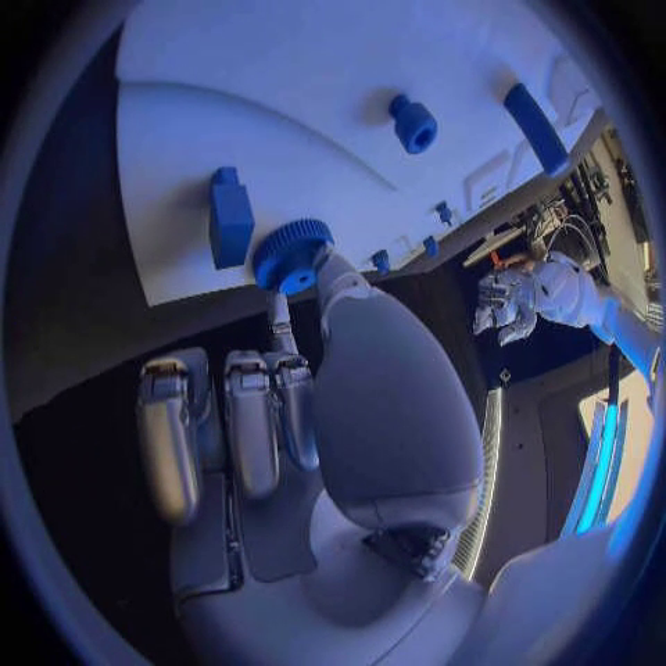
Query: What is the distance between the camera and the blue block at pixel (231,218) in cm? No need to be exact. Tell me briefly.
Result: About 5 cm.
Query: 20 cm — is the disc at pixel (293,254) closer than that to the camera? Yes or no?
Result: Yes.
Query: Work out how far the spot at (246,171) is from the camera's viewpoint. I need it in cm. No need to be exact. Answer in a sentence.
Result: The depth is 6 cm.
Query: Range to the spot at (226,142) in cm? No need to be exact. Tell me briefly.
Result: Estimated at 5 cm.
Query: As seen in the photo, which lies farther from the camera: the spot at (491,403) or the spot at (308,182)? Answer in a sentence.
Result: The spot at (491,403) is the farther one.
Query: What's the depth of the spot at (274,226) in this frame in cm? No need to be exact. Tell me briefly.
Result: Roughly 10 cm from the viewpoint.
Query: Please estimate how far the disc at pixel (293,254) lies from the spot at (226,142). I need it in cm. No need to be exact. Tell me briefly.
Result: approx 8 cm
